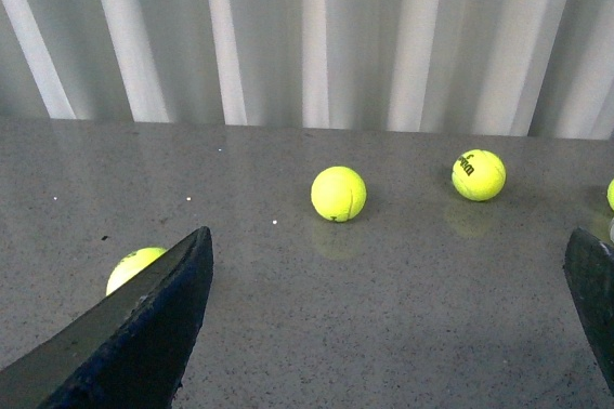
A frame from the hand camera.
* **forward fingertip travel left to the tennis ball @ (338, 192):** 34.1 centimetres
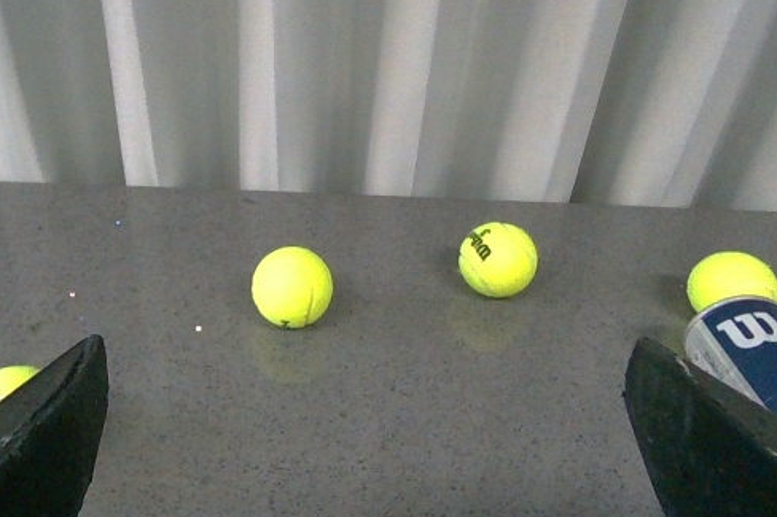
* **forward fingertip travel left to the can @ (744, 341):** 24.2 centimetres
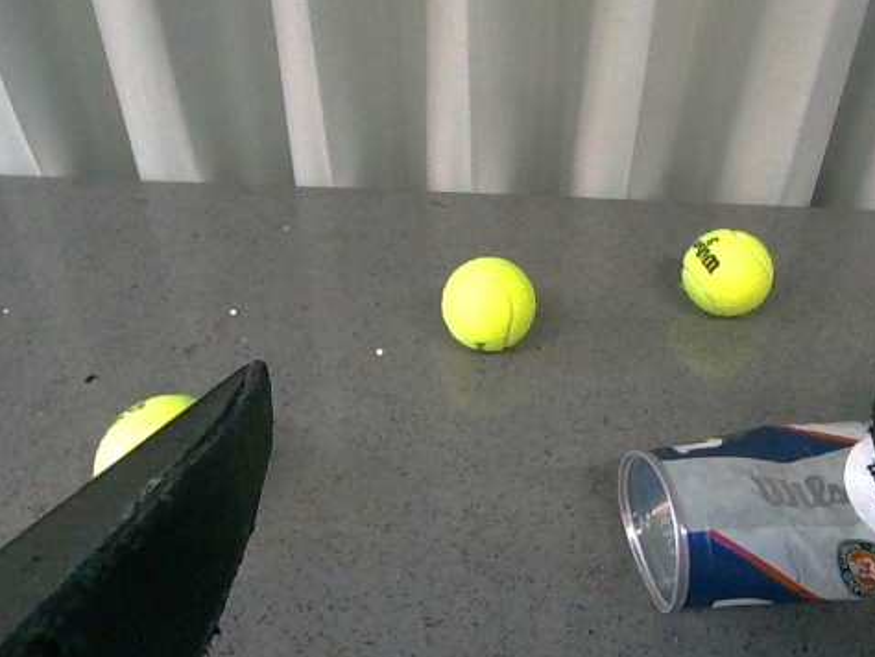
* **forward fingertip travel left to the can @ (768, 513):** 13.8 centimetres
